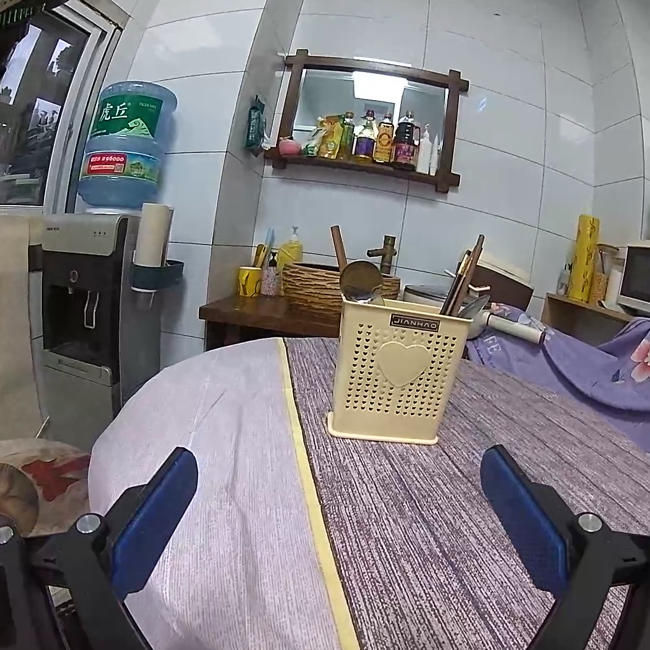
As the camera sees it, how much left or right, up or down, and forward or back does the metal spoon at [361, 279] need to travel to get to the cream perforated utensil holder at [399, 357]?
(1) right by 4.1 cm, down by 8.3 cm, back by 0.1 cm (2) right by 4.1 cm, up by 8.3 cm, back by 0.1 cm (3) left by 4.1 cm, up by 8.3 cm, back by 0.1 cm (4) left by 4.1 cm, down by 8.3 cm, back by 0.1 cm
1
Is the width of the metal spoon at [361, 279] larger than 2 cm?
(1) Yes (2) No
1
